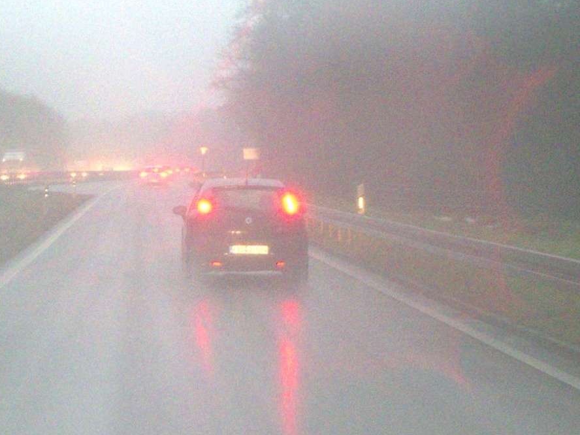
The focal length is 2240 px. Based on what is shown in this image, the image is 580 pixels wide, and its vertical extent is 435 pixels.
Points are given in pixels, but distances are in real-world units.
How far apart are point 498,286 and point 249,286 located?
11.6ft

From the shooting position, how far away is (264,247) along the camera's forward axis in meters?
29.2

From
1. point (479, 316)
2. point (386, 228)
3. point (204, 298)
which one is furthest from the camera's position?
point (386, 228)

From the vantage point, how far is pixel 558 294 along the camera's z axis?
25.1m

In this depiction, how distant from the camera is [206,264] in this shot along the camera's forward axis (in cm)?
2915

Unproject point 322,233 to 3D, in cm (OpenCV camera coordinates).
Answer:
(42, 21, 2937)

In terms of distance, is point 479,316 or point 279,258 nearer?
point 479,316

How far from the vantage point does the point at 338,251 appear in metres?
29.3

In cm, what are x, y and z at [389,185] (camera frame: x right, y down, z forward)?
(180, -58, 4062)

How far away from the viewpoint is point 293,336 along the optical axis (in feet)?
96.0

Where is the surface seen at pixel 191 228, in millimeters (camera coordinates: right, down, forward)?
(-1285, 141, 29117)

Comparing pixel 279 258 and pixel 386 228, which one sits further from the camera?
pixel 386 228

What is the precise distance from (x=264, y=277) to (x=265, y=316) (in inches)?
19.9

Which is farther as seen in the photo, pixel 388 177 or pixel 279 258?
pixel 388 177

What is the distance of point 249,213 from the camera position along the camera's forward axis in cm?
2929

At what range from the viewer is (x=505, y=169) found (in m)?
80.1

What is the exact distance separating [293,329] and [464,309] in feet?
17.2

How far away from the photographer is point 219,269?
96.0ft

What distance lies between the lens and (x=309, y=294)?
2928cm

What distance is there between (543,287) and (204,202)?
497 centimetres

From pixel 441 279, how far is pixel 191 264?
3447 millimetres

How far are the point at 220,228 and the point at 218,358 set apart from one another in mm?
1680

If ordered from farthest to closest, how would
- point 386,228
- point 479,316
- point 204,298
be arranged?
point 386,228
point 204,298
point 479,316
